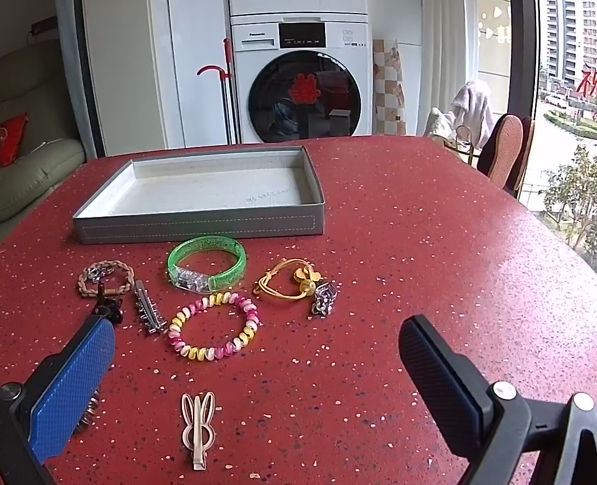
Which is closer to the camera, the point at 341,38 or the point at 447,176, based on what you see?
the point at 447,176

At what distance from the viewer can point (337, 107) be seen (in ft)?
4.59

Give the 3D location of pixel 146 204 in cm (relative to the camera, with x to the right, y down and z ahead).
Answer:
(-20.9, -5.2, 43.0)

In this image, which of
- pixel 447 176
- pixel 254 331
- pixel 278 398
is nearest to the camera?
pixel 278 398

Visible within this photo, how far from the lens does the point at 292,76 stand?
1.31 metres

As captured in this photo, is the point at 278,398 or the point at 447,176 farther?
the point at 447,176

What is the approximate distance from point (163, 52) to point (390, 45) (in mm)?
1004

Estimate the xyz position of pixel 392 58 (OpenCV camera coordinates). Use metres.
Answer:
(0.462, -0.840, 1.361)

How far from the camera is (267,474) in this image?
0.15 m

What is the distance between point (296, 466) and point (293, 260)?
185 mm

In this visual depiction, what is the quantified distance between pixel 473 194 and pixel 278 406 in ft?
1.33

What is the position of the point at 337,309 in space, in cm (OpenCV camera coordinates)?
(3.2, 5.4, 26.9)

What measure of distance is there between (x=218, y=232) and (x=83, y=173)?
0.43 metres

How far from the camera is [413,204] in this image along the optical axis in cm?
42.5

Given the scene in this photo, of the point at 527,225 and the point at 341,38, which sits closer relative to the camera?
the point at 527,225

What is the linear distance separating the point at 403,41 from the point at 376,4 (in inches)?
9.02

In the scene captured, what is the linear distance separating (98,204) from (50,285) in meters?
0.15

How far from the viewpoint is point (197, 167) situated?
518 mm

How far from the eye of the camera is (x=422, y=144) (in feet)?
2.13

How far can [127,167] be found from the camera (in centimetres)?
48.6

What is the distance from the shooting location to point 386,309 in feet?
0.88

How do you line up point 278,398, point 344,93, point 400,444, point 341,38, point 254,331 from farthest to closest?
point 344,93, point 341,38, point 254,331, point 278,398, point 400,444

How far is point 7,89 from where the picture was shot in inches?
43.24
